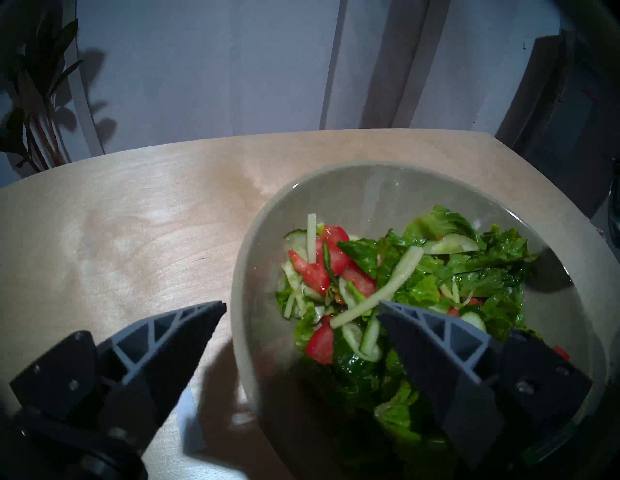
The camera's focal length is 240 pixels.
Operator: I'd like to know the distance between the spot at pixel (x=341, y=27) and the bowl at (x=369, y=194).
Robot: 1.604 metres
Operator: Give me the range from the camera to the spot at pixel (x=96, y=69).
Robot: 0.876 metres
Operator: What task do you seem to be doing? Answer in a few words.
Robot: Handling or serving food, perhaps salad.
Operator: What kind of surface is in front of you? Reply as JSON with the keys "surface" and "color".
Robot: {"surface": "wooden table", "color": "light brown"}
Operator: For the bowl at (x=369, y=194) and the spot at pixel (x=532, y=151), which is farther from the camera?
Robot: the spot at pixel (x=532, y=151)
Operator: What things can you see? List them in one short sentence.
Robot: I can see a bowl of salad on a table, a plant at the left, a pale wall behind, a dark object at the right and my two gripper fingers.
